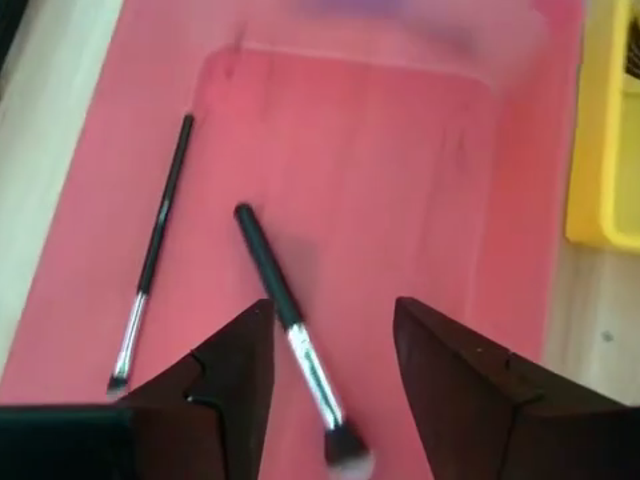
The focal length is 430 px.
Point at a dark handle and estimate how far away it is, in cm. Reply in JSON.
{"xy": [262, 252], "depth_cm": 21.6}
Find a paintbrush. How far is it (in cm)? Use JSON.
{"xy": [354, 455], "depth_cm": 18.6}
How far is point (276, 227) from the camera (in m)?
0.229
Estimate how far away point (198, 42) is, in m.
0.235
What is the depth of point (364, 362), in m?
0.211
